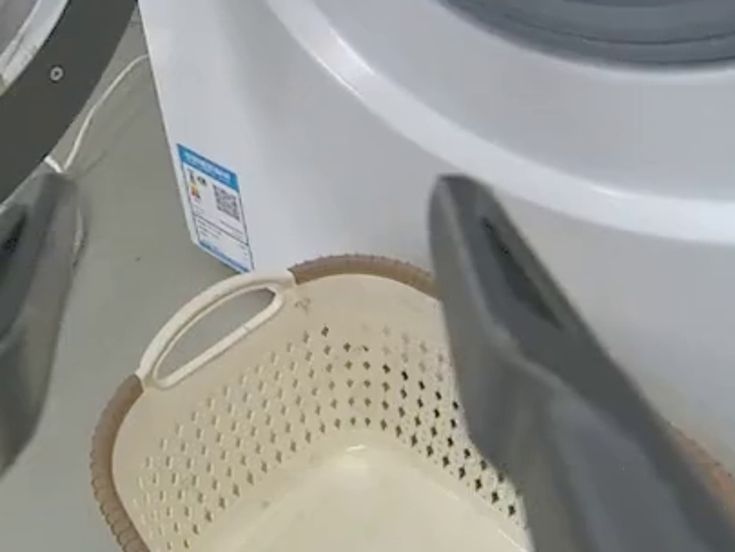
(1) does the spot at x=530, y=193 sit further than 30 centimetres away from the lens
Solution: Yes.
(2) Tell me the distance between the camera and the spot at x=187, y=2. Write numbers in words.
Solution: Fifty-seven centimetres.
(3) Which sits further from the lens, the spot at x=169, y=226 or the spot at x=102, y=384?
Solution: The spot at x=169, y=226.
